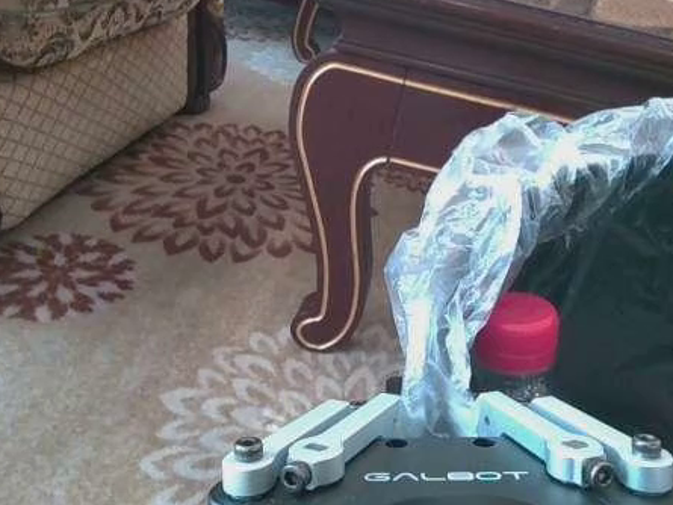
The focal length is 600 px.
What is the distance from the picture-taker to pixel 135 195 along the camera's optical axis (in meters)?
1.15

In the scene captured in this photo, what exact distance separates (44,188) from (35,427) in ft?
1.42

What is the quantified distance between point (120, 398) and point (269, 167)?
69.3cm

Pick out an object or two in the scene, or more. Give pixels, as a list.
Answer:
- red cap (514, 331)
- clear liner (514, 197)

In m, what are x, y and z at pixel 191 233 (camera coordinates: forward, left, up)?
(1.071, 0.251, 0.033)

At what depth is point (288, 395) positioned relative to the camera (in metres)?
0.79

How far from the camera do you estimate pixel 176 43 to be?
4.213 feet

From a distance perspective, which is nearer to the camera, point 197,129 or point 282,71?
point 197,129

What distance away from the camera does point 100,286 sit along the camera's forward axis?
0.92 metres

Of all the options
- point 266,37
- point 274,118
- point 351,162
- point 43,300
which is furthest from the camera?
point 266,37

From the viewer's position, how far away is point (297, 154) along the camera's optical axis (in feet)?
2.34

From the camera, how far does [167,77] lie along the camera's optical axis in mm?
1290

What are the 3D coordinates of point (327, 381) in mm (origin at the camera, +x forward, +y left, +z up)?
(817, 11, -176)

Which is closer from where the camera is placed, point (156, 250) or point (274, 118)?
point (156, 250)

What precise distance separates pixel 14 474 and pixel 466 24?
650mm

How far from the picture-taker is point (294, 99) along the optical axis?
682 mm

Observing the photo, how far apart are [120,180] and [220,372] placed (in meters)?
0.55

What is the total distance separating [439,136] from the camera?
2.155 ft
